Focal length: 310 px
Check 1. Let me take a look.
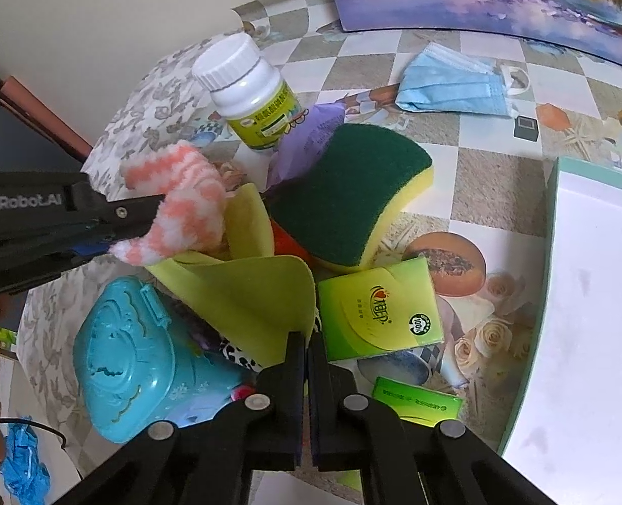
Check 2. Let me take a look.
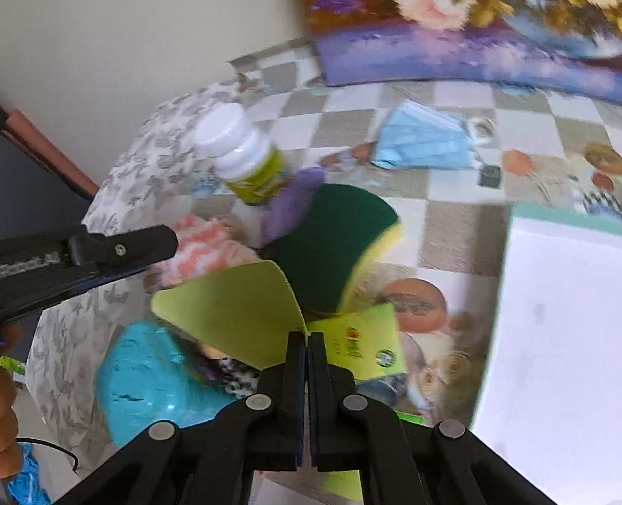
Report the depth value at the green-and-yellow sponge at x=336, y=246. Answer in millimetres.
222 millimetres.
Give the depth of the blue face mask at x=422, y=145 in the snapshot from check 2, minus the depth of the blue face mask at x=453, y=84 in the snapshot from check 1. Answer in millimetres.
48 millimetres.
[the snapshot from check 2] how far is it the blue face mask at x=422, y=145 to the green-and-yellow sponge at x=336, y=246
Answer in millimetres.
115 millimetres.
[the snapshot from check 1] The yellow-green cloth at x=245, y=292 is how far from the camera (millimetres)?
134 millimetres.
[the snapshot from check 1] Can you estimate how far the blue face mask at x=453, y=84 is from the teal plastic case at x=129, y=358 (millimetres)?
268 millimetres.
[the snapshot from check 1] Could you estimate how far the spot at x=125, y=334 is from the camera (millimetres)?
131 millimetres.
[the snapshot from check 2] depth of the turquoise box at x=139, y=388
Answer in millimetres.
156 millimetres.
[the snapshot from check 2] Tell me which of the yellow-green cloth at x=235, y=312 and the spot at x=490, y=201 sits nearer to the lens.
The yellow-green cloth at x=235, y=312.
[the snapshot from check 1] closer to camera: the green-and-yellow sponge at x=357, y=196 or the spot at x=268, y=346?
The spot at x=268, y=346.
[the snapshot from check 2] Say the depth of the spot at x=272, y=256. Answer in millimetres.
241 millimetres.
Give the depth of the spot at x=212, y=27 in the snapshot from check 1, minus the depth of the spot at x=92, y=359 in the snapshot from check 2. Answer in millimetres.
140 millimetres.
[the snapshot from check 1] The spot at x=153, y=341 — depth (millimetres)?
128 millimetres.
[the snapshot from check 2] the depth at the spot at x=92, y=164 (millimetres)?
1084 millimetres.
